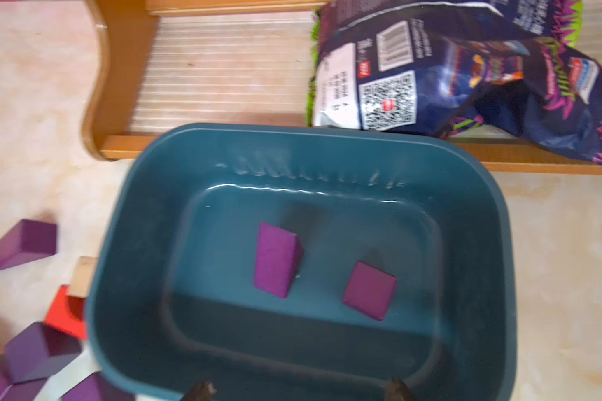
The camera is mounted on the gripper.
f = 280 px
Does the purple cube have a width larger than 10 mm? Yep.
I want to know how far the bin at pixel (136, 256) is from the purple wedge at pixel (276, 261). Just about 104 mm.
